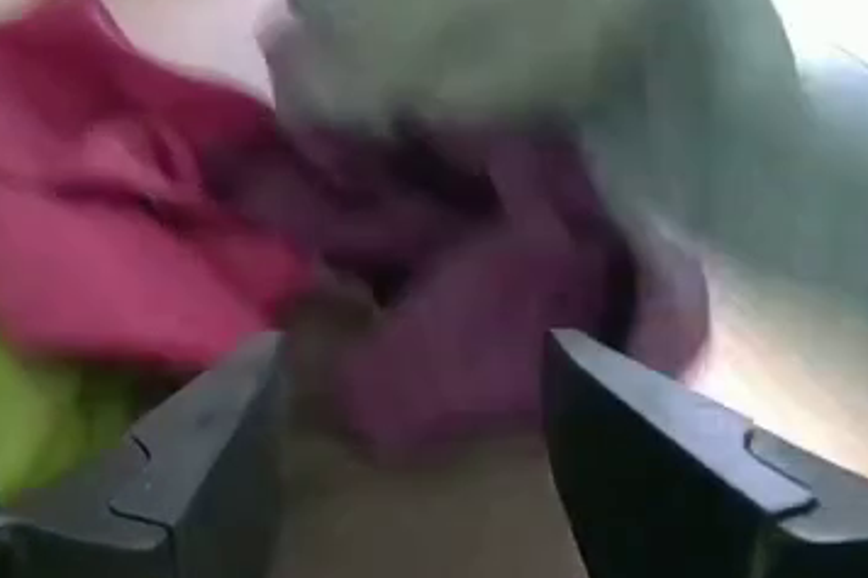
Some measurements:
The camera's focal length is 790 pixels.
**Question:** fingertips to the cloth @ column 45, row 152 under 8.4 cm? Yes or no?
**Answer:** no

